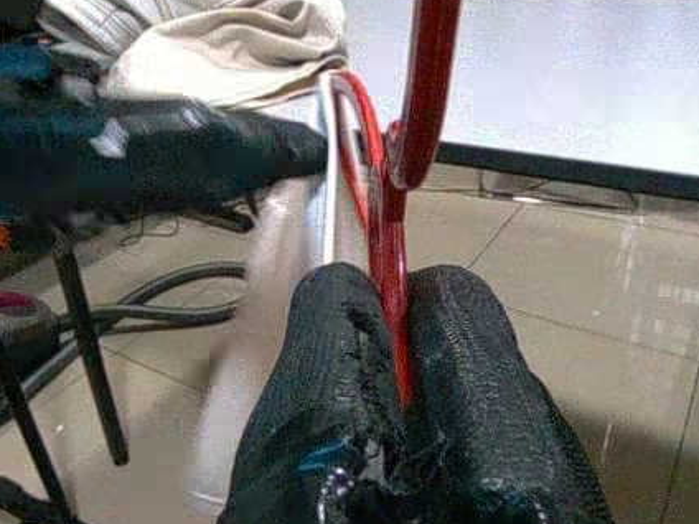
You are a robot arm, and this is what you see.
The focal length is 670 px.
Which has more distance from the camera: the spot at pixel 55,501 or the spot at pixel 383,393? -> spot at pixel 55,501
Calculate the distance from the spot at pixel 70,294 to the spot at pixel 383,393. Use centimeters. -> 100.8
Compute the depth of the spot at pixel 58,221 in camera coordinates. Use centimeters. -> 17.2
closer to camera: the spot at pixel 70,294 or the spot at pixel 114,444? -> spot at pixel 70,294
Estimate, in the real 3D scene, the distance from the spot at pixel 506,383 to the spot at pixel 58,221. Use centimeters. -> 14.1
the depth at the spot at pixel 289,388? Use centimeters. -> 6.7
